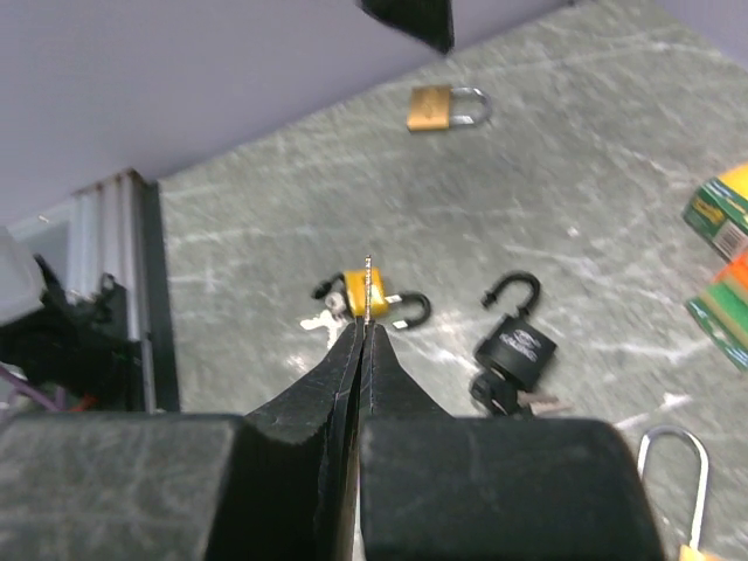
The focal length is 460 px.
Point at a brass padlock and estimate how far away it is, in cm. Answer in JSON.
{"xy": [429, 113], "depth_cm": 56.7}
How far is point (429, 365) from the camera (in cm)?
42.6
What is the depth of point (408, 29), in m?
0.336
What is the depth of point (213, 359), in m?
0.480
